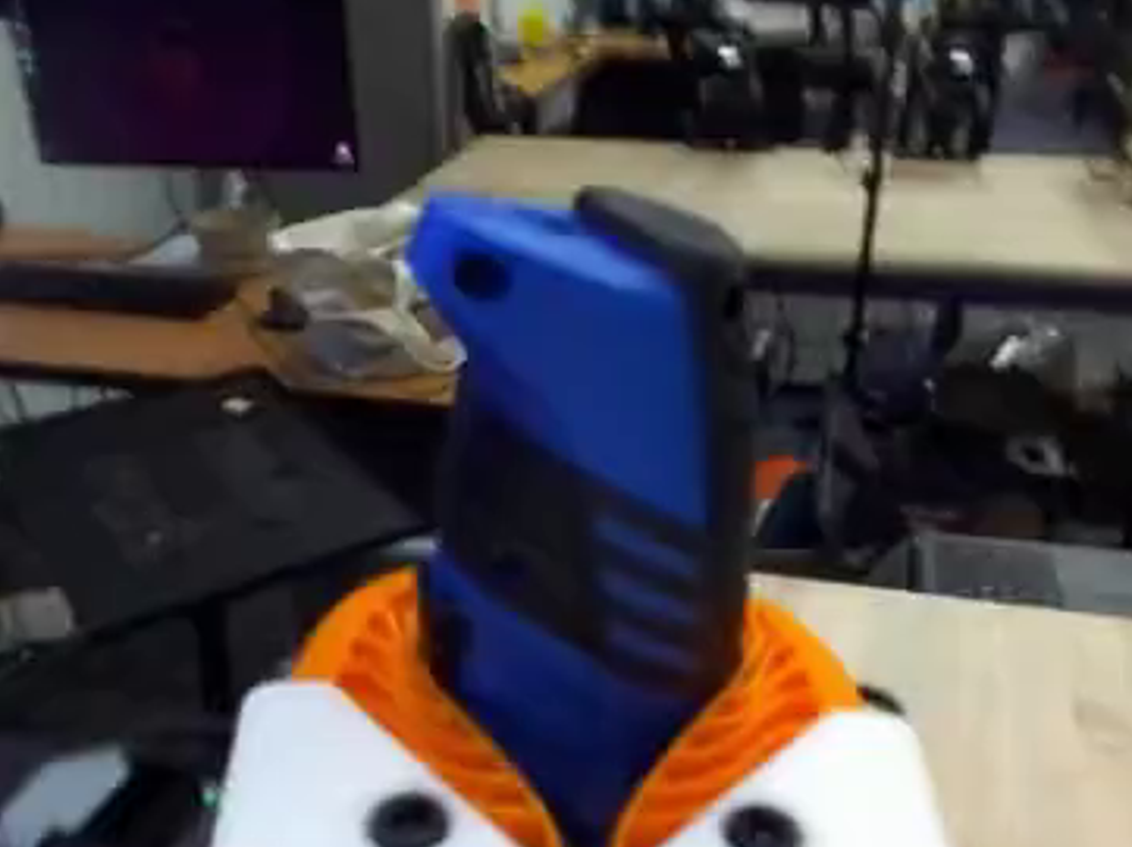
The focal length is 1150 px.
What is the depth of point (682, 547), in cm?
16.5
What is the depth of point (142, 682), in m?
1.90
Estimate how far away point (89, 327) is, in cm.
159.5
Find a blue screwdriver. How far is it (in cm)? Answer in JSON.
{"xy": [591, 497], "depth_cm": 16.3}
